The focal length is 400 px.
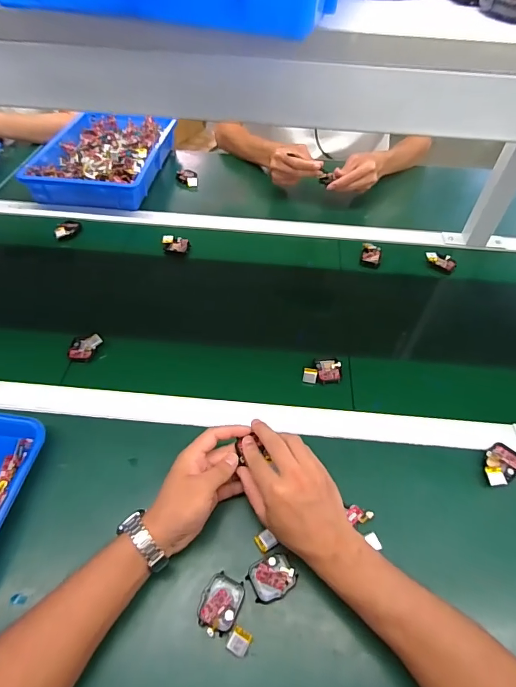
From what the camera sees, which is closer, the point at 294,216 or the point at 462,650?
the point at 462,650

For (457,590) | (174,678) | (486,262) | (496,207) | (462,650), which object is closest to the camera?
(462,650)

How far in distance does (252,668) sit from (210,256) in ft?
2.041

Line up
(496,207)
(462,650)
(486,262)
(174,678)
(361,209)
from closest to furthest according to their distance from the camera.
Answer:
(462,650), (174,678), (496,207), (486,262), (361,209)

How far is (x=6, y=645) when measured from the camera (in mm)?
322

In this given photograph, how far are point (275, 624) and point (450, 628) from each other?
0.158 metres

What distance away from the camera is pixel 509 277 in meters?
0.801

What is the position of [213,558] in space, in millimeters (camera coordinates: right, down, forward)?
(-47, 227, 424)

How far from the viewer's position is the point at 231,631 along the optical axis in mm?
385

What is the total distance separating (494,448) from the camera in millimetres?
502

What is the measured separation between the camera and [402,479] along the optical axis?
0.495 m

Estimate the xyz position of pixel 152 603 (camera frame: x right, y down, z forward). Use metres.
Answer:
(-0.103, 0.255, 0.395)

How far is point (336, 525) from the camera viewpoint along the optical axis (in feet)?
1.257

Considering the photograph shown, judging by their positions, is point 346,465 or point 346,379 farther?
point 346,379

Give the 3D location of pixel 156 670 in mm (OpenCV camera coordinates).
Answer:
(-92, 297, 365)

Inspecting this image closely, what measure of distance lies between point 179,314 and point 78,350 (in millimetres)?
243

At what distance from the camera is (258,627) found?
390mm

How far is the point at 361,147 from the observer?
1031 millimetres

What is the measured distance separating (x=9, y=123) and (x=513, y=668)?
49.50 inches

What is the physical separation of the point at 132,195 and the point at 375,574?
0.741 m

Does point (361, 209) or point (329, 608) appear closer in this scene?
point (329, 608)

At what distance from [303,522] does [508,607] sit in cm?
23.8

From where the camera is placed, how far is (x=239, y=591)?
40.6cm
